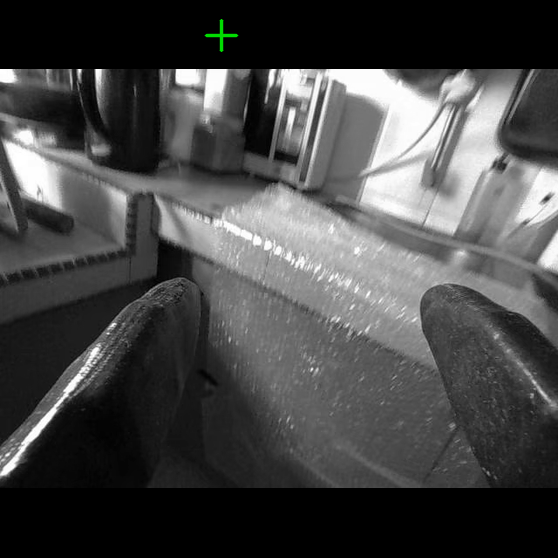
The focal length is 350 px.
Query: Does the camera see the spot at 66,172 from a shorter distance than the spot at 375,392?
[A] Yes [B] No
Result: [B]
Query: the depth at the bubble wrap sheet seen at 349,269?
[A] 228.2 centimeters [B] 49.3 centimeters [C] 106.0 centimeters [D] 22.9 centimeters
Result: [B]
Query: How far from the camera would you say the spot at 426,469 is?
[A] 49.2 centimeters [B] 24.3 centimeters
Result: [A]
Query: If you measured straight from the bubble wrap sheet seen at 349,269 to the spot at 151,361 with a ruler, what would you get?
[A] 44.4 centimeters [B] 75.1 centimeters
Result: [A]
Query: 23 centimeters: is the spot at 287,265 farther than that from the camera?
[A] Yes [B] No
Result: [A]
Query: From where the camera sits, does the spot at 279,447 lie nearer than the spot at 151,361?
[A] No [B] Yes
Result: [A]
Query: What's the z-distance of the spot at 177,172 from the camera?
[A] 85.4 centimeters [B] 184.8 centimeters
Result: [A]
